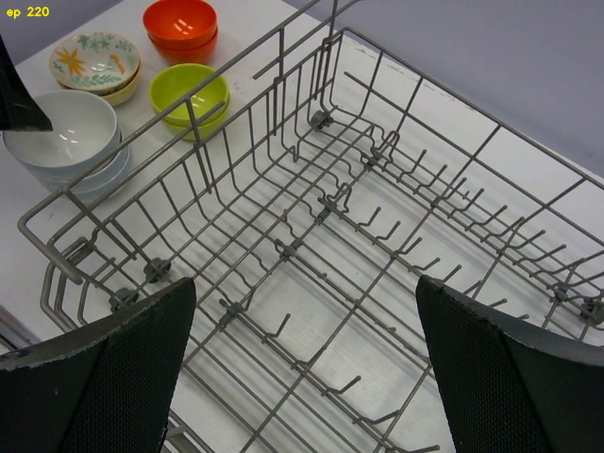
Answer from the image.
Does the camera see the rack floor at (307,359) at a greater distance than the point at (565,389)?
yes
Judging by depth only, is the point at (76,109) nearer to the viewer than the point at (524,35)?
yes
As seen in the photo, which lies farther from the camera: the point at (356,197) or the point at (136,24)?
the point at (136,24)
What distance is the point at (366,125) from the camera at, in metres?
0.600 m
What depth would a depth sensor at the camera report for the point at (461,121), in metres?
0.632 m
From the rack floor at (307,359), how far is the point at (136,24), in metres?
0.657 m
